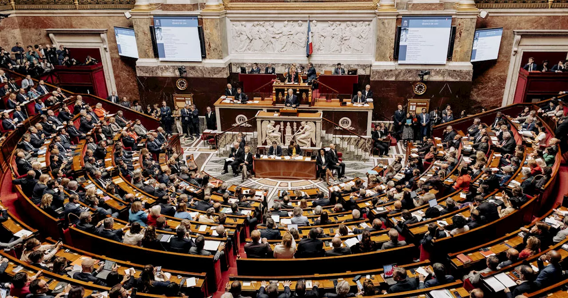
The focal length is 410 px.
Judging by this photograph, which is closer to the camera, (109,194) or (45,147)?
(109,194)

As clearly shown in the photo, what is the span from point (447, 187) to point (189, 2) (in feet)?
43.5

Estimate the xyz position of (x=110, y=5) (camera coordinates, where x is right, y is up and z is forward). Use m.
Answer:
(-7.93, 6.55, 18.72)

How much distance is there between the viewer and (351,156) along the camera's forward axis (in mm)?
15711

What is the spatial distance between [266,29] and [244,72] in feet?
6.92

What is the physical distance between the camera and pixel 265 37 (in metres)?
18.4

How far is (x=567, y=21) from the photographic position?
53.5 feet

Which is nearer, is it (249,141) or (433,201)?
(433,201)

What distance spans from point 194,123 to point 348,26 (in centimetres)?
788

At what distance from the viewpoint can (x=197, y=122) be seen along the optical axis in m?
17.7

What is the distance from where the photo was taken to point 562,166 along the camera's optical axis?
10.2 metres

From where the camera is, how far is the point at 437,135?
1619 cm

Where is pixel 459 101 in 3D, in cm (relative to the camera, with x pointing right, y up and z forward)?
(742, 202, 1734)

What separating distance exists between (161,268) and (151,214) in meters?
1.59

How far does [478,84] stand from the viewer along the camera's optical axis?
17.9 meters

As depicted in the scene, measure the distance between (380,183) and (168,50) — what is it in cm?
1141

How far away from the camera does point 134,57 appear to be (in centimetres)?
1922

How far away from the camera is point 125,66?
64.8 feet

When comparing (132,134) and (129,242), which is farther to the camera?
(132,134)

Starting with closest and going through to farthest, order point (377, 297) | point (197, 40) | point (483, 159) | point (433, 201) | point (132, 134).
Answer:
point (377, 297)
point (433, 201)
point (483, 159)
point (132, 134)
point (197, 40)

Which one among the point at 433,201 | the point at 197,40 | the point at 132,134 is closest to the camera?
the point at 433,201

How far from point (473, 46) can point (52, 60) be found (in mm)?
18592

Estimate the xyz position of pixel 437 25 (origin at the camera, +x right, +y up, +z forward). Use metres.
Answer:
(6.13, 4.94, 16.31)
